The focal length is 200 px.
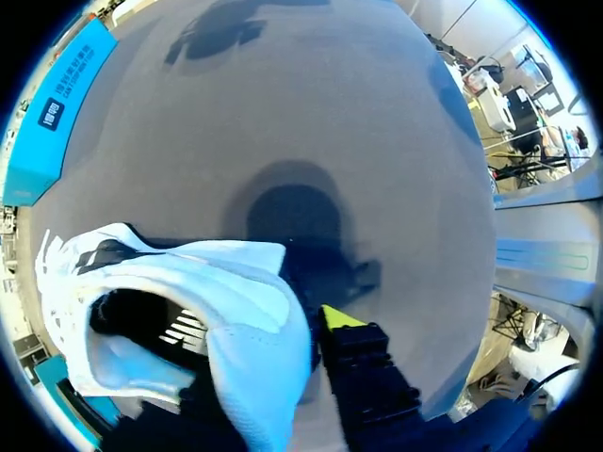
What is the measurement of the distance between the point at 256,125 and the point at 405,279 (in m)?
0.182

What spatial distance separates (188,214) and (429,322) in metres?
0.244

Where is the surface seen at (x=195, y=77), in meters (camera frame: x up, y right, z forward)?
(0.163, -0.111, 0.143)

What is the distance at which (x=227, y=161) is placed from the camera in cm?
14.5

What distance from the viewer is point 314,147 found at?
0.149 metres

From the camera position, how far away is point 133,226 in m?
0.139

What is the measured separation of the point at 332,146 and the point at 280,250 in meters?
0.091

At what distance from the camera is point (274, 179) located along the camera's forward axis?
14.7cm

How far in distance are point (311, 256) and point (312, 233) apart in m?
0.018

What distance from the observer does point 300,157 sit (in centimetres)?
14.8

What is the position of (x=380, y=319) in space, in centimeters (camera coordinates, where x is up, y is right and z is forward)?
(-7.7, 6.9, 15.1)

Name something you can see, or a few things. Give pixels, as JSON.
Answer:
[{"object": "heel collar", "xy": [246, 325]}]

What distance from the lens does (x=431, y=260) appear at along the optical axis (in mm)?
153

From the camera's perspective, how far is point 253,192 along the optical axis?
14.6 cm

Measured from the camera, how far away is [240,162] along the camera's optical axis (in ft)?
0.478
